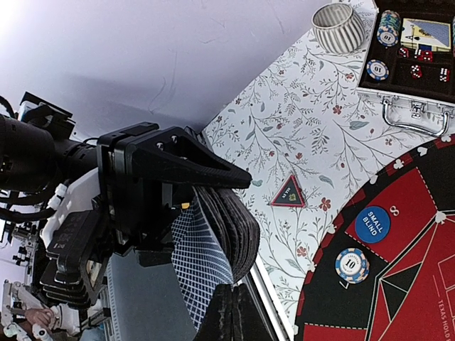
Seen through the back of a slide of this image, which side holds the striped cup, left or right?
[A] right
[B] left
B
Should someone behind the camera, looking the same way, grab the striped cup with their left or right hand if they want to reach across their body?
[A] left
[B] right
A
